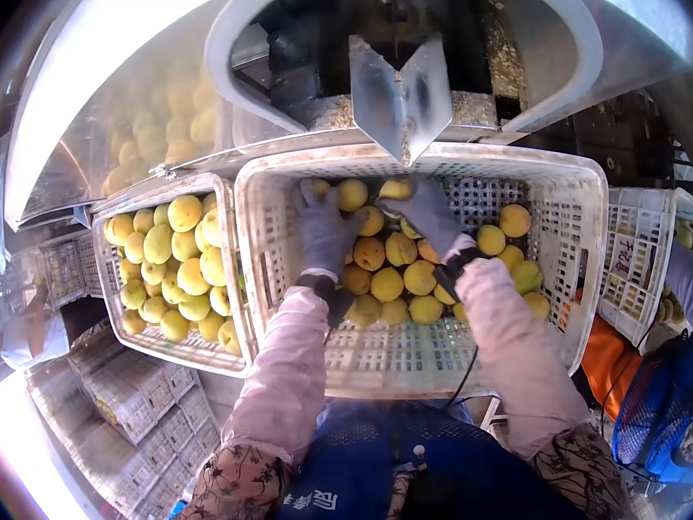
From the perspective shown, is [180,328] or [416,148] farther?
[180,328]

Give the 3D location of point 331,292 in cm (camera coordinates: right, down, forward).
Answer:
(-2.4, 5.1, 41.7)

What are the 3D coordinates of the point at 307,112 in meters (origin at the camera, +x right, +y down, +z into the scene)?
(-0.041, -0.146, 0.233)

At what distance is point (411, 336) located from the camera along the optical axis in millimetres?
522

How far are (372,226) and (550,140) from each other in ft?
4.416

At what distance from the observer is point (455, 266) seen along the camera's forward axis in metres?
0.364

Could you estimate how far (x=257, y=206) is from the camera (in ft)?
1.235

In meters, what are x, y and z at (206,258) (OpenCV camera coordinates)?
(-0.242, -0.005, 0.414)

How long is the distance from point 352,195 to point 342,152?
0.222 m

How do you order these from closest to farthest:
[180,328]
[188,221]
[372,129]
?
[372,129] < [188,221] < [180,328]

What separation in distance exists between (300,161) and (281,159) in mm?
27

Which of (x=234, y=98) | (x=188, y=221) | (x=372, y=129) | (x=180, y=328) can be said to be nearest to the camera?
(x=234, y=98)

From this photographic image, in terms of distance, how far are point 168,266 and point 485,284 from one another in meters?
0.620

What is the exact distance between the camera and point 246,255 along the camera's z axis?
359mm

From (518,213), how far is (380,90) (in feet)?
1.307

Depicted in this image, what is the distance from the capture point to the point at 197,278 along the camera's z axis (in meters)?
0.448

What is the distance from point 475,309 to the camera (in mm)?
335

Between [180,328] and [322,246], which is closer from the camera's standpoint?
[322,246]

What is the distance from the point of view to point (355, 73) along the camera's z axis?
18.9cm

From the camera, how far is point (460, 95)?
0.195m

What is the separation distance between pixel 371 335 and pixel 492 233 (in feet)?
1.081

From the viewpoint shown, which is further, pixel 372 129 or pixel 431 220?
pixel 431 220

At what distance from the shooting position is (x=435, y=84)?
182 mm
